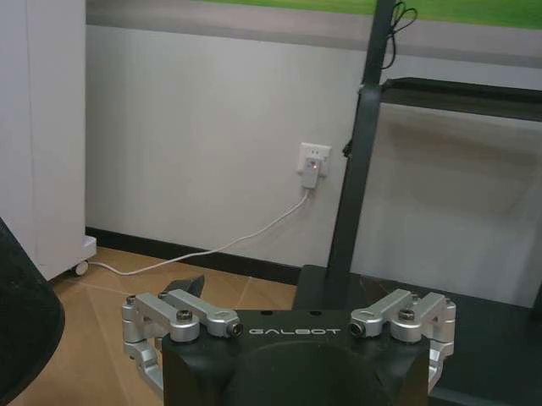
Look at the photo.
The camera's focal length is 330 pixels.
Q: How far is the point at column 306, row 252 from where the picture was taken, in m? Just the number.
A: 1.001
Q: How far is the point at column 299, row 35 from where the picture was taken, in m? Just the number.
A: 0.880
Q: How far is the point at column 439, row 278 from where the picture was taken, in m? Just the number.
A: 0.952
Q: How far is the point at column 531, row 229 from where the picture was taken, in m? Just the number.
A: 0.881
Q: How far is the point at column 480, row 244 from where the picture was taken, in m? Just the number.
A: 0.913
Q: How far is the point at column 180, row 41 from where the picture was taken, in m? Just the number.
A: 0.933
